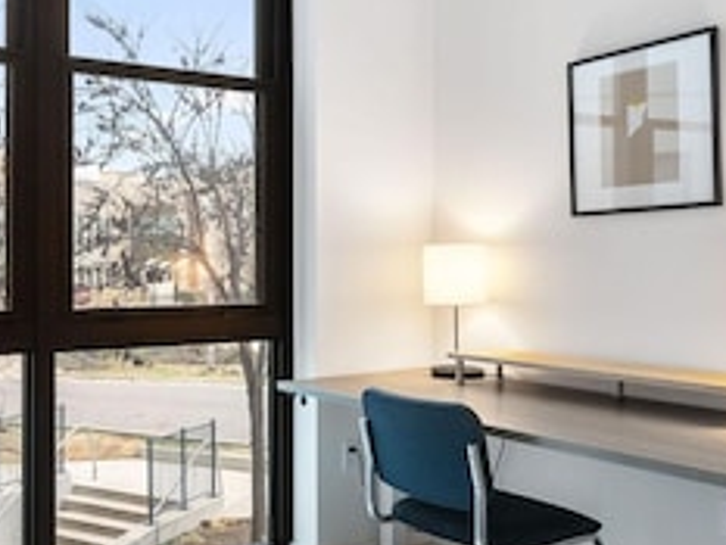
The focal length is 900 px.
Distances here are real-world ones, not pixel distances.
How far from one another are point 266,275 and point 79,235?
768 mm

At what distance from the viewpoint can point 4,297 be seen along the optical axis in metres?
2.82

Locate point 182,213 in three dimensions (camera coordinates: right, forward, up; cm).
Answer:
(-68, 325, 22)

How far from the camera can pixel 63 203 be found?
2.91 meters

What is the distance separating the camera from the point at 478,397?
300cm

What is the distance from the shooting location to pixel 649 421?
2635mm

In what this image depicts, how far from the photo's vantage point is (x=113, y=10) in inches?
121

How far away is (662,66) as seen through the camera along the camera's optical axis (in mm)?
2958

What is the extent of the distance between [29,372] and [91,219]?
56cm

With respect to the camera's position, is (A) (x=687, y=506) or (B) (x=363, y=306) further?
(B) (x=363, y=306)

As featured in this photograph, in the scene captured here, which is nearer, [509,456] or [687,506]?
[687,506]

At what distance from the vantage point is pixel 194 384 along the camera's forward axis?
3.30 metres

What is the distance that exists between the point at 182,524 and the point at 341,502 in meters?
0.61

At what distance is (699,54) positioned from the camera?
2866mm

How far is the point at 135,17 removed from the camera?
10.3 feet

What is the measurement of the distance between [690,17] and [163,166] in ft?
5.88

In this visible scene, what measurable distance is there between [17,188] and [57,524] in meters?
1.14

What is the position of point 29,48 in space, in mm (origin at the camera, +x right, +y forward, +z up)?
(-1104, 2834, 737)

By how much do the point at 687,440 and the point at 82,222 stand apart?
1.95 metres

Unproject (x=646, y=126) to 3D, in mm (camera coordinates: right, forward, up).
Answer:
(875, 2993, 466)
